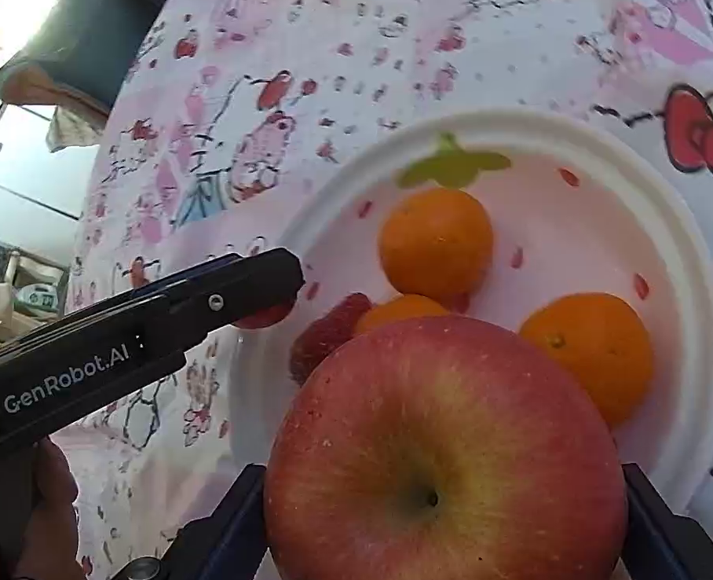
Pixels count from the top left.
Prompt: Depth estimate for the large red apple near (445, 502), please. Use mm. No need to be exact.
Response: 81 millimetres

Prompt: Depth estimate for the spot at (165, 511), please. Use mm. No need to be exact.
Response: 231 millimetres

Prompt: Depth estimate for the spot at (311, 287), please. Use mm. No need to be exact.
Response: 227 millimetres

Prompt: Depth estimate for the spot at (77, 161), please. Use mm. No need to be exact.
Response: 2277 millimetres

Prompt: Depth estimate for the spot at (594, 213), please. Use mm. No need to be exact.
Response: 153 millimetres

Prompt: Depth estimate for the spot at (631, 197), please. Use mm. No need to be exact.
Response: 136 millimetres

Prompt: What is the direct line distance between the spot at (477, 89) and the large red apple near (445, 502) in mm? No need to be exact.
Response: 175 millimetres

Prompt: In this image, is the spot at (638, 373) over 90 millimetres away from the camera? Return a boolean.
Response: true

